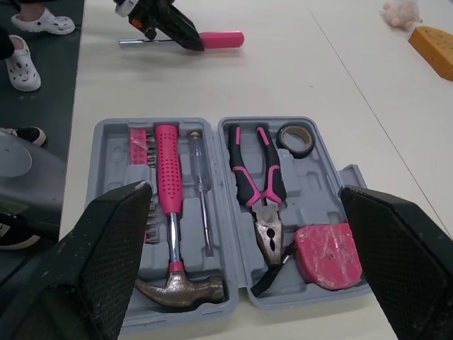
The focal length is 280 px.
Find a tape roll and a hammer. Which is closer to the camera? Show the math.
Tape roll: at (288, 130), depth ≈ 32.4 cm
Hammer: at (180, 292), depth ≈ 21.1 cm
Compare the depths: 21.1 < 32.4
Closer: hammer
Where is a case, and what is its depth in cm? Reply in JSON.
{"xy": [312, 180], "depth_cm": 30.2}
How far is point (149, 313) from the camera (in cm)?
20.3
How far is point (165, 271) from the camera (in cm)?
22.4
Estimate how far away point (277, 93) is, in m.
0.380
